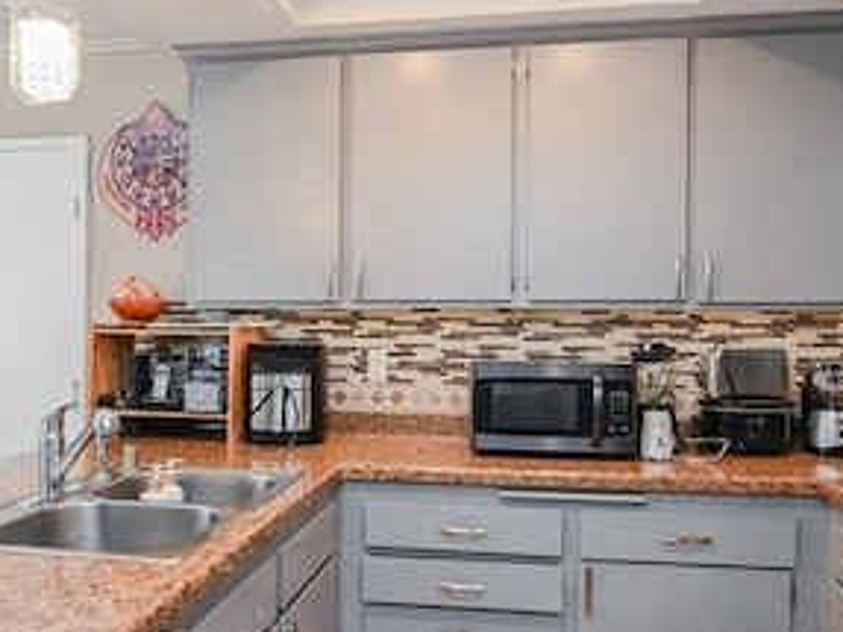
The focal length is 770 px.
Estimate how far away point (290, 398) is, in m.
2.666
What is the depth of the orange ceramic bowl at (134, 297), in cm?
275.8
